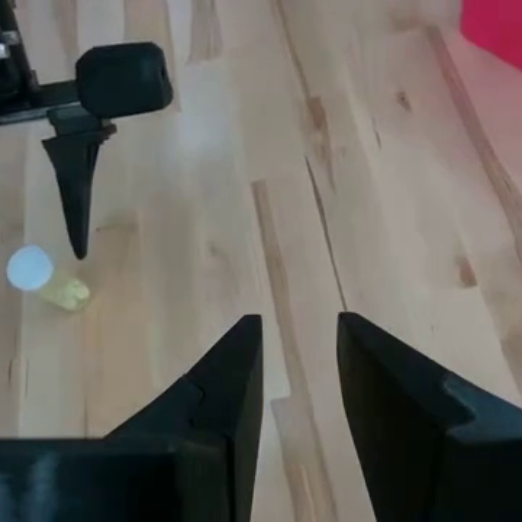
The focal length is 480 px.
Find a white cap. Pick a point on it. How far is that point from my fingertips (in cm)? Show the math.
Where the fingertips would meet: at (310, 340), depth ≈ 10.9 cm
White cap: at (29, 268), depth ≈ 27.6 cm
Ahead = object depth − fingertip depth = 27.6 − 10.9 = 16.7 cm
Right of the fingertips ≈ -14.8 cm
Down from the fingertips ≈ -1.3 cm
Total distance = √(ahead² + right² + down²) = √(16.7² + (-14.8)² + (-1.3)²) = 22.4 cm
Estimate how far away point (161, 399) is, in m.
0.068
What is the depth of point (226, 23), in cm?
41.4
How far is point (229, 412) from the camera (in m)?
0.065
